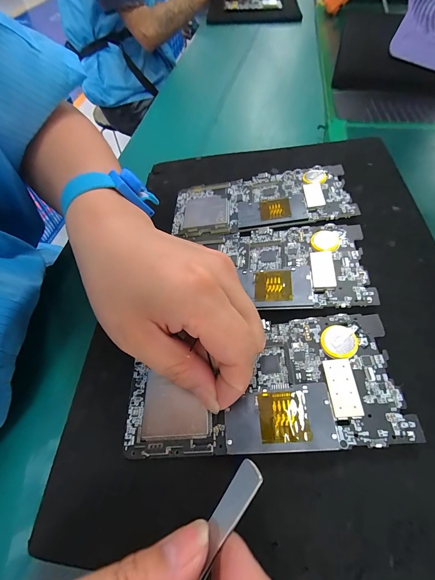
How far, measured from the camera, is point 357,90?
450 mm

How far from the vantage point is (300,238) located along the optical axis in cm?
21.6

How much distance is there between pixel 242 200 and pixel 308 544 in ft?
0.787

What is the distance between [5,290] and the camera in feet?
0.598

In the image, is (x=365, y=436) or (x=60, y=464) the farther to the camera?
(x=60, y=464)

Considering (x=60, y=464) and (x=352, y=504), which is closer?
(x=352, y=504)

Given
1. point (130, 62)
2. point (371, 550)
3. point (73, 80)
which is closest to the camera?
point (371, 550)

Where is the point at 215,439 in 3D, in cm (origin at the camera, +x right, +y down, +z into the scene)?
(-0.1, 8.3, 15.6)

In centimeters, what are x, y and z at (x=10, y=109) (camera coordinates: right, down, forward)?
(-14.5, -12.6, 19.6)

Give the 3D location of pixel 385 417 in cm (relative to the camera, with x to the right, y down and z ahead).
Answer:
(8.6, 6.5, 14.2)

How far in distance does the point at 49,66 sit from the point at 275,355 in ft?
0.876

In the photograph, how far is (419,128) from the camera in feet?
1.249

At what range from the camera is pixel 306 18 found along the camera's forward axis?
2.269 feet

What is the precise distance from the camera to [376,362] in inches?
6.17

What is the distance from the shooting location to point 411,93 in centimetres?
41.0

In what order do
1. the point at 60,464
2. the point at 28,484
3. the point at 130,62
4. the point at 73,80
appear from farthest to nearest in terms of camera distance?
the point at 130,62 > the point at 73,80 > the point at 28,484 > the point at 60,464

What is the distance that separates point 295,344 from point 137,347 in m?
0.094

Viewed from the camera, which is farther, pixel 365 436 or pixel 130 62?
pixel 130 62

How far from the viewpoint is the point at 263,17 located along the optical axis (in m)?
0.697

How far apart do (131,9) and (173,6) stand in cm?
10.8

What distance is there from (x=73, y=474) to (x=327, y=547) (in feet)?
0.475

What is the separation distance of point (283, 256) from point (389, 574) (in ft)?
0.573

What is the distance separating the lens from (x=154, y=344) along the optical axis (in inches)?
5.69
